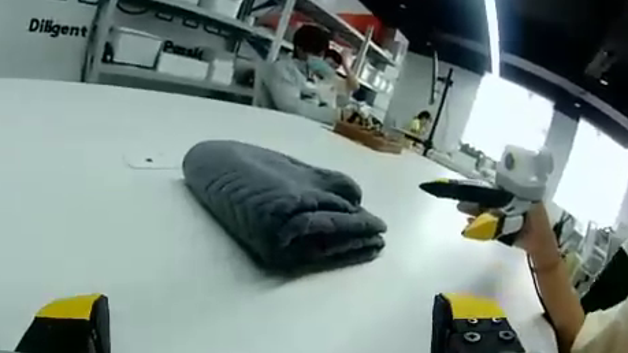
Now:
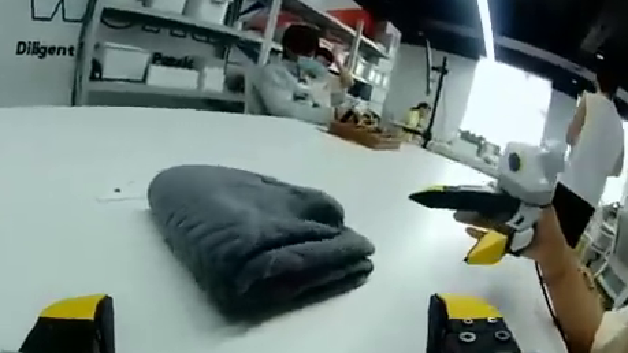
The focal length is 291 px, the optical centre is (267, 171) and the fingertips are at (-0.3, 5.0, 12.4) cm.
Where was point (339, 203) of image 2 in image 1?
[357, 184]
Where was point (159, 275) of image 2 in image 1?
[194, 237]
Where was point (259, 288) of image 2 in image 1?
[297, 243]
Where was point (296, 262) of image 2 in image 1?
[327, 225]
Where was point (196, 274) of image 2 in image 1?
[235, 233]
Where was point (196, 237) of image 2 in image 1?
[241, 197]
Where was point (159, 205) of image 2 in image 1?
[194, 175]
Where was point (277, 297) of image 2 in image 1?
[309, 256]
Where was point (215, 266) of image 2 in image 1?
[262, 220]
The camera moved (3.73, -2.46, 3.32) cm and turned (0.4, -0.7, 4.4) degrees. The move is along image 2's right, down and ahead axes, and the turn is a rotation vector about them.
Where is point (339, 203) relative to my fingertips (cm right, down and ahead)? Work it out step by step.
Match in image 1: (357, 184)
Lens distortion: small
Without the rotation = (357, 184) rotated by (-0.4, 0.7, -4.4) degrees = (362, 179)
Disparity in y = 179 − 203 = -24 px
Pixels from centre = 179 − 171 = 8 px
Depth = (focal length × move down − pixels from centre × move ahead) ÷ disparity = (291 × (-2.46) − 8 × 3.32) ÷ (-24) = (-715.86 − 26.56) ÷ (-24) = -742.42 ÷ (-24) = 30.9 cm
Right of the camera ≈ 7.9 cm
Down from the camera ≈ 3.4 cm
From the fingertips = (right, down, depth) − fingertips = (7.9, 3.4, 30.9) − (-0.3, 5.0, 12.4) = (8.2, -1.6, 18.5) cm
Between the fingers? no
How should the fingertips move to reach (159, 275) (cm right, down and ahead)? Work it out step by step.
Match in image 1: (194, 237)
Lens distortion: too large to triangulate
Depth by eye ≈ 22.7 cm
Right of the camera ≈ -9.3 cm
Down from the camera ≈ 8.9 cm
From the fingertips = (right, down, depth) − fingertips = (-9.3, 8.9, 22.7) − (-0.3, 5.0, 12.4) = (-9.0, 3.9, 10.3) cm
Between the fingers? no
